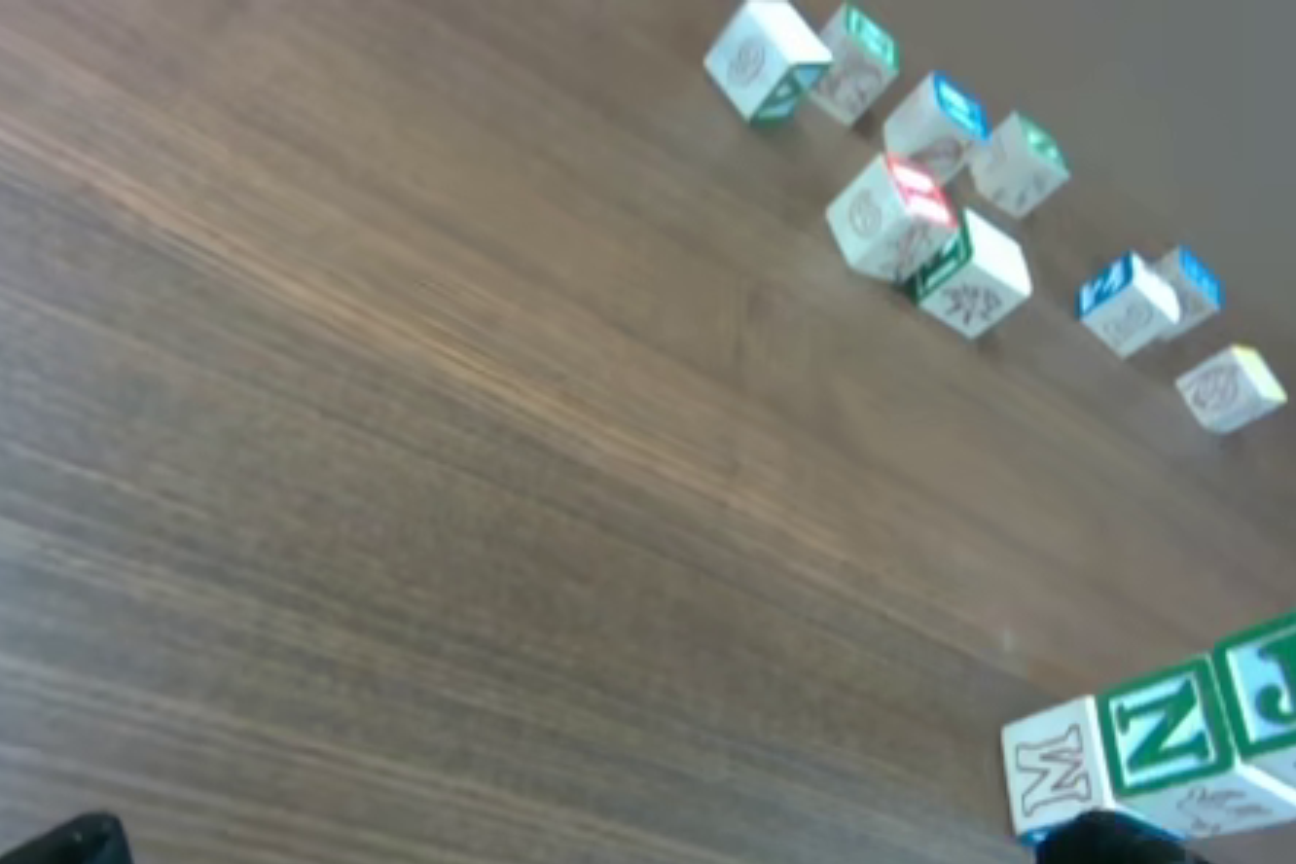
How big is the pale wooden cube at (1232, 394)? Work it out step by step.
True size ≈ 3.7 cm
Endpoints: (1211, 357), (1249, 423)
Size in pixels = √((1249 − 1211)² + (423 − 357)²) = 76 px
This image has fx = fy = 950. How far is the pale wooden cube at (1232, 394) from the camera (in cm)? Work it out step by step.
Depth = focal length × true size ÷ size in pixels = 950 × 3.7 ÷ 76 = 46.2 cm
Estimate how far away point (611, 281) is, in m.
0.27
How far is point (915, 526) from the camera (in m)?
0.29
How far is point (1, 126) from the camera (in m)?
0.19
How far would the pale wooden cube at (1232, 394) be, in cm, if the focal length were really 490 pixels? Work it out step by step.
Depth = focal length × true size ÷ size in pixels = 490 × 3.7 ÷ 76 = 23.9 cm
